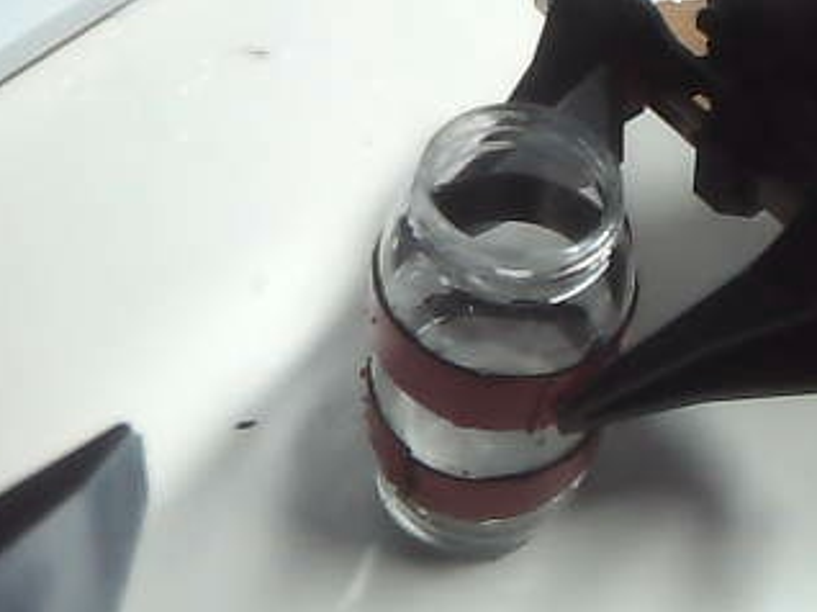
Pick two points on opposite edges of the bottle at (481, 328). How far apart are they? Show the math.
Real size ≈ 5.3 cm
Endpoints: (374, 317), (616, 342)
Size in the image = √((616 - 374)² + (342 - 317)²) = 243 px
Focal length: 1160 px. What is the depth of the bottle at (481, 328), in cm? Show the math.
Depth = focal length × real size / size in the image = 1160 × 5.3 / 243 = 25.3 cm
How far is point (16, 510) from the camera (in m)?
0.089
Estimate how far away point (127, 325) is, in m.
0.353
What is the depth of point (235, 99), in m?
0.413
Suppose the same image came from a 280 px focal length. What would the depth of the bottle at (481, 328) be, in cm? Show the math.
Depth = focal length × real size / size in the image = 280 × 5.3 / 243 = 6.1 cm
